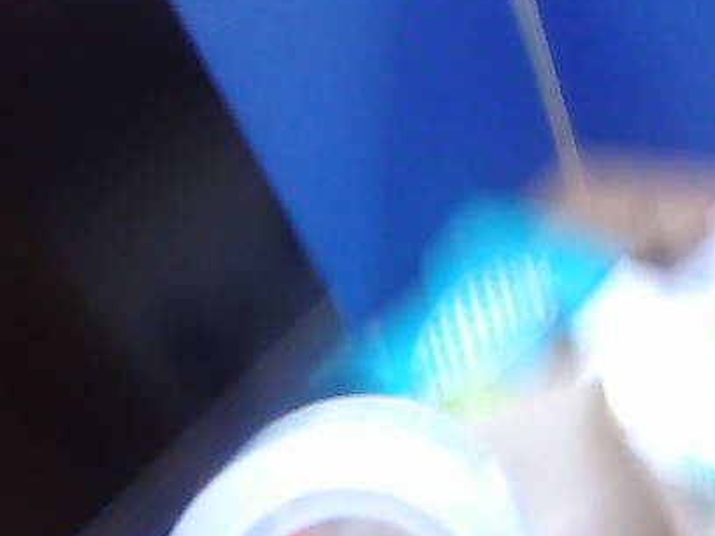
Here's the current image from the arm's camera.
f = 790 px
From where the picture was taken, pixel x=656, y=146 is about 643 millimeters away.
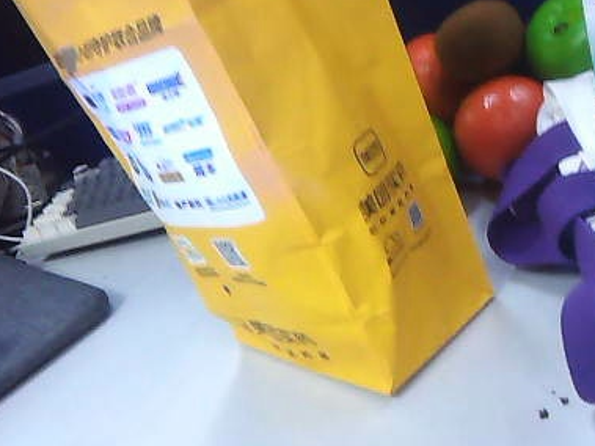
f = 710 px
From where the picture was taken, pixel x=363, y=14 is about 334 millimeters away.
